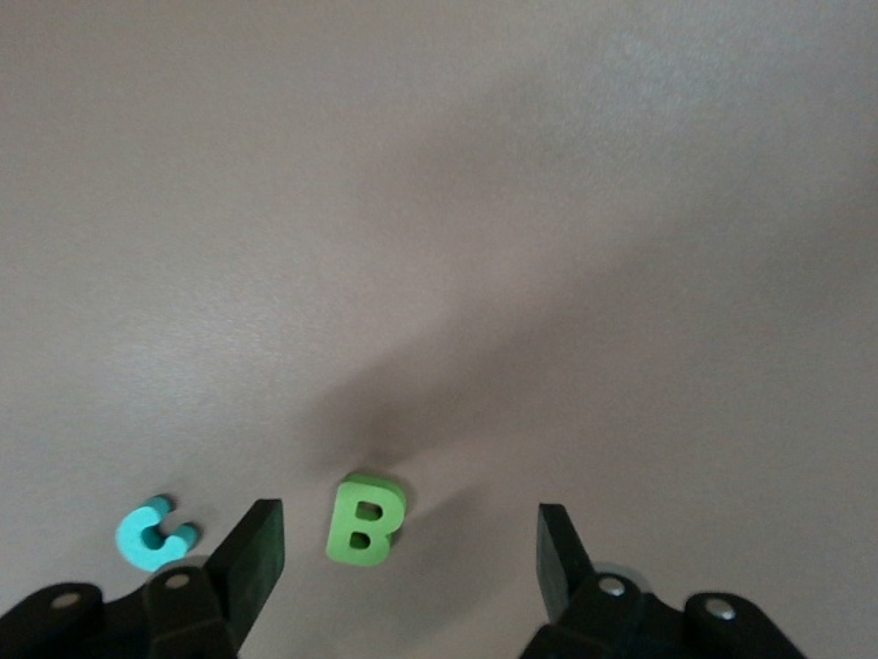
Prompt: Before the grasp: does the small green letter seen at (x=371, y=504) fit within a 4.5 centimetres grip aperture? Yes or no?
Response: yes

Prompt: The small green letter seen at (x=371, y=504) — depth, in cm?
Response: 19.6 centimetres

